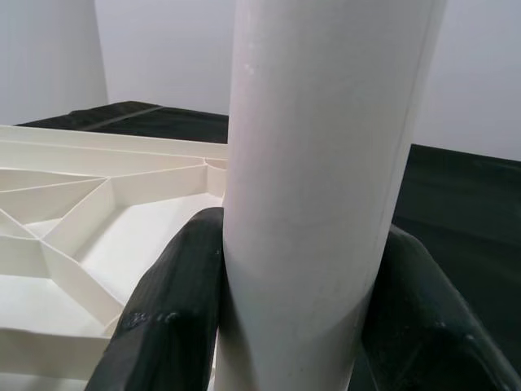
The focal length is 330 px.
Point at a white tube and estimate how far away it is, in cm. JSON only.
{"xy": [328, 71], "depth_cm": 5.2}
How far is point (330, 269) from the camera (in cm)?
6.0
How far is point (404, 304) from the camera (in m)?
0.060
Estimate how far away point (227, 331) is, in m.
0.073
